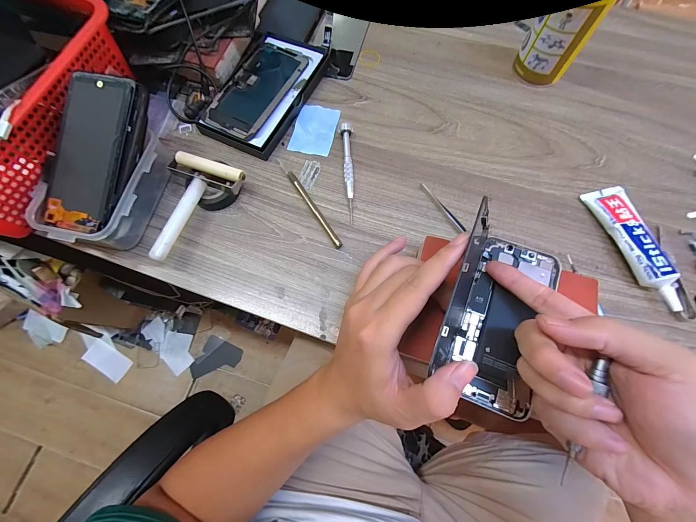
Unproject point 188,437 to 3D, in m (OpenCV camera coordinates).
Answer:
(-0.203, 0.224, 0.372)

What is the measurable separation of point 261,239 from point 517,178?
310 millimetres

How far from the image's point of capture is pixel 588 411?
0.174 meters

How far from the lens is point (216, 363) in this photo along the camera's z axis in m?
0.989

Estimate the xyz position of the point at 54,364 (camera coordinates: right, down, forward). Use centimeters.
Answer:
(-98.4, 34.7, 98.3)

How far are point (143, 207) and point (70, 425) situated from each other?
107.6cm

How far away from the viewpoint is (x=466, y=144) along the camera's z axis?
1.204ft

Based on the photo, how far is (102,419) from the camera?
3.108ft

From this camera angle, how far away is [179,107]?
1.265ft

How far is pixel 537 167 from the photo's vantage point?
353 millimetres

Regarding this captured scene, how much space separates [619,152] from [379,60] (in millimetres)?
328

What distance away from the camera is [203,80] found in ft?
1.243

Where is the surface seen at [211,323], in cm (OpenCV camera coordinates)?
(-48.4, 22.1, 103.8)

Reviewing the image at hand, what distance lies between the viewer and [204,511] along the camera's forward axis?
0.280m

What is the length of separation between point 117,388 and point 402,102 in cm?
119.0

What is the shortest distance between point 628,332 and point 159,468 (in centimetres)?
46.8

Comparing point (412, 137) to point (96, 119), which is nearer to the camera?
point (96, 119)

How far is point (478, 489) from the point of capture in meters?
0.401

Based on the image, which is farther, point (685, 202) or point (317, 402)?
point (685, 202)

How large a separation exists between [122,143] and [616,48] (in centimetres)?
63.2

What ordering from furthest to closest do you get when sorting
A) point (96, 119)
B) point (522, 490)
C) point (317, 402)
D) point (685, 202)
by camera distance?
point (522, 490) → point (685, 202) → point (96, 119) → point (317, 402)

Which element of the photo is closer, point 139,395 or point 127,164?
point 127,164

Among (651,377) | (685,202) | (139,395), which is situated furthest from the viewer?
(139,395)
